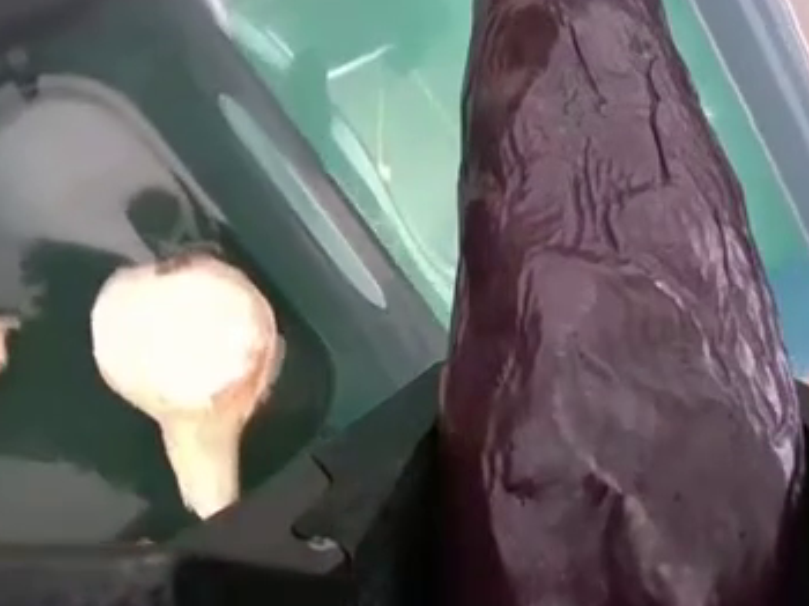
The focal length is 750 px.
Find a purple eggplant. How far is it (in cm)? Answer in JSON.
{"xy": [611, 281], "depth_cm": 7.7}
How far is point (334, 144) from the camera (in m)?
0.241
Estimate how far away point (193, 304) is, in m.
0.178
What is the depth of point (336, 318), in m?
0.202
